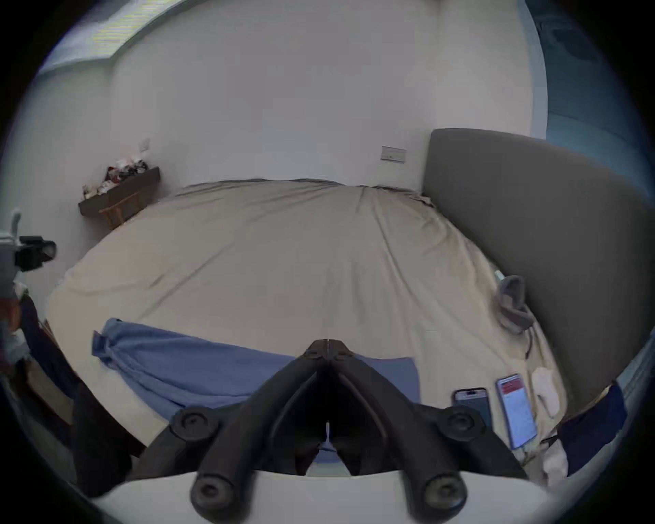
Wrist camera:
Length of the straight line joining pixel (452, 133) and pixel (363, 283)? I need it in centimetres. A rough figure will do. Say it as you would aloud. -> Ninety-seven centimetres
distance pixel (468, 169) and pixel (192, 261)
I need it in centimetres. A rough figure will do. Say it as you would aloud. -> One hundred seven centimetres
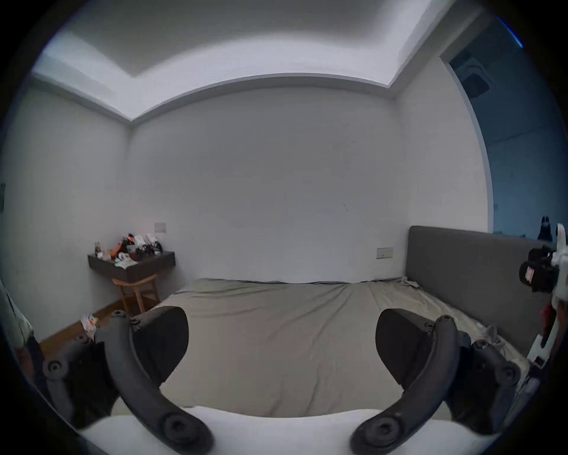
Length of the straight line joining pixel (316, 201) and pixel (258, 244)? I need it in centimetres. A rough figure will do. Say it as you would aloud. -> Fifty-nine centimetres
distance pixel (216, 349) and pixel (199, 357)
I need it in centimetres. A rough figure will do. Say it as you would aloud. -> Nine centimetres
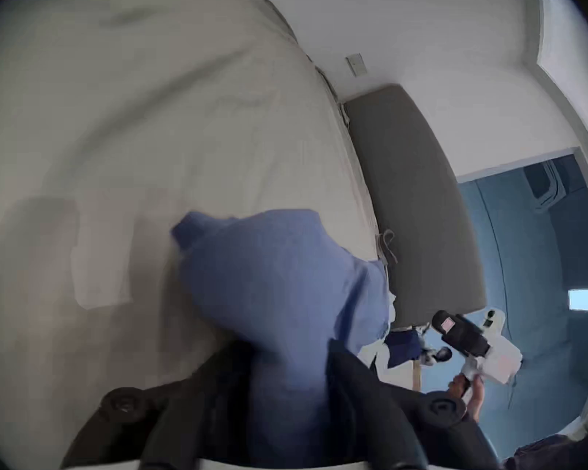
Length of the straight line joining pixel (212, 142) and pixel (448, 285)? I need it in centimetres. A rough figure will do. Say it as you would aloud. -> One hundred one centimetres
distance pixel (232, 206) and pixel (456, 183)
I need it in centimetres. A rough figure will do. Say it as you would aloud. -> One hundred twelve centimetres
